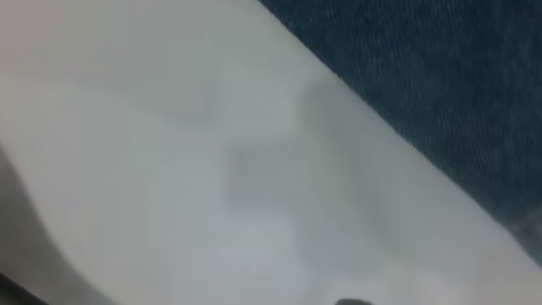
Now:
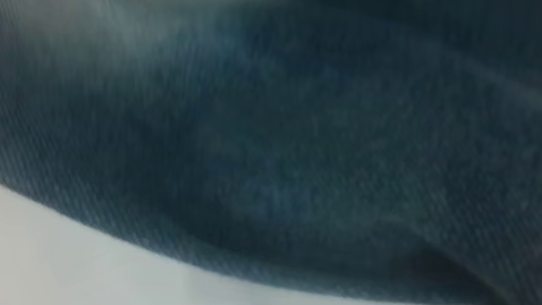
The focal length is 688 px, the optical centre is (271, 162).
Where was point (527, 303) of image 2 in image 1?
moved
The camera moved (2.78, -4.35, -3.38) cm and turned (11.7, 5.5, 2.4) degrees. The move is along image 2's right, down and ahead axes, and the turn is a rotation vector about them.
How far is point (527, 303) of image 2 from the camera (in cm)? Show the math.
Same point in image 1: it moved, so can't triangulate
Depth by eye ≈ 11.7 cm
